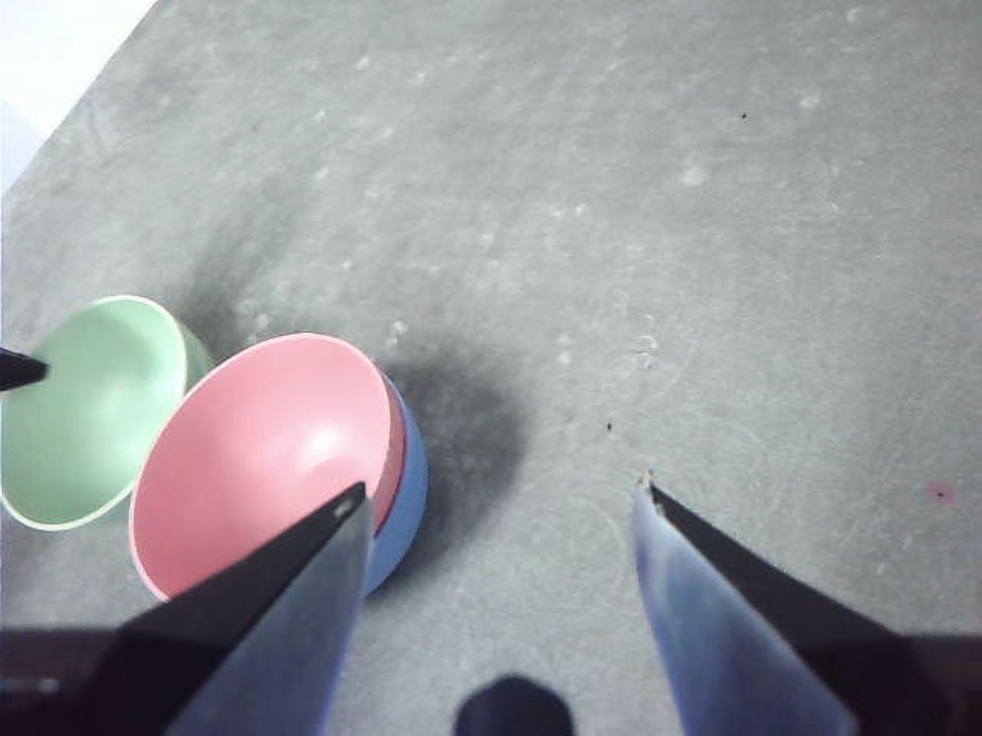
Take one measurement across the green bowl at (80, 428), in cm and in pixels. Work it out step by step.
True size ≈ 14.9 cm
Edge pixels: (17, 518), (157, 306)
Apparent size = √((157 − 17)² + (518 − 306)²) = 254 px
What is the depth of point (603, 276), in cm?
44.1
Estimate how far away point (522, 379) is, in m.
0.42
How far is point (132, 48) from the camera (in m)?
0.85
